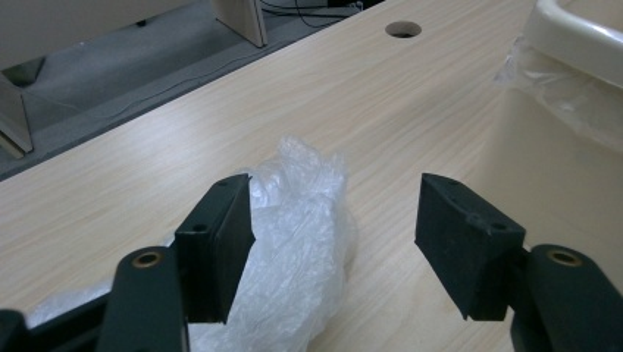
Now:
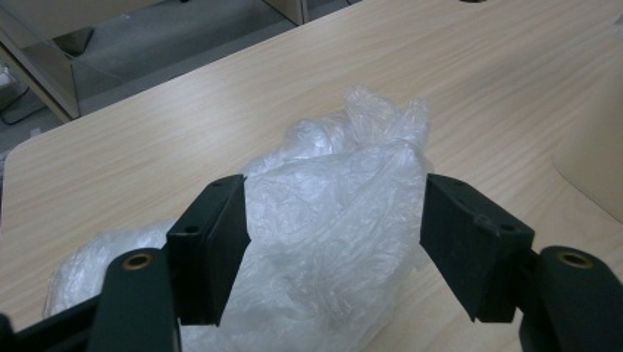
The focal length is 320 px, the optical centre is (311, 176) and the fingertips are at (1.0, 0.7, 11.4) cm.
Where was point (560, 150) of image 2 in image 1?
[474, 178]
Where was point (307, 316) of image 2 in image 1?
out of view
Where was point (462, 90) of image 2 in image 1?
[393, 124]
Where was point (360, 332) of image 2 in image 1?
out of view
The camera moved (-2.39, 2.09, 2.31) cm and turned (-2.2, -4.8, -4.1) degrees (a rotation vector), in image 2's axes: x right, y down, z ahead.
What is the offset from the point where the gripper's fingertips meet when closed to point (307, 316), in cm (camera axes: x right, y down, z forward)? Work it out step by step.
Same point in image 1: out of view, so can't triangulate
Depth ≈ 16.4 cm
Right of the camera = (x - centre x) * depth / focal length = (307 - 311) * 16.4 / 320 = -0.2 cm
Down from the camera = (y - centre y) * depth / focal length = (316 - 176) * 16.4 / 320 = 7.2 cm
Offset = (right, down, depth) - fingertips = (-0.2, 7.2, 16.4) - (1.0, 0.7, 11.4) = (-1.2, 6.5, 5.0) cm
If I closed now, would that point be between the fingertips? no
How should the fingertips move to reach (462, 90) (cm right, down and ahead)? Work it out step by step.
Same point in image 1: (393, 124)
Lens distortion: small
Corrected for the turn = (393, 124) rotated by (2.2, 4.8, 4.1) degrees = (427, 117)
Parallax in x = 427 - 462 = -35 px
Pixels from centre = 427 - 311 = 116 px
Depth = (focal length * move right - pixels from centre * move ahead) / parallax = (320 * (-2.39) - 116 * 2.31) / (-35) = (-764.8 - 267.96) / (-35) = -1032.76 / (-35) = 29.5 cm
Right of the camera = (x - centre x) * depth / focal length = (462 - 311) * 29.5 / 320 = 13.9 cm
Down from the camera = (y - centre y) * depth / focal length = (90 - 176) * 29.5 / 320 = -7.9 cm
Offset = (right, down, depth) - fingertips = (13.9, -7.9, 29.5) - (1.0, 0.7, 11.4) = (12.9, -8.6, 18.1) cm
If I closed now, would that point be between the fingertips? no
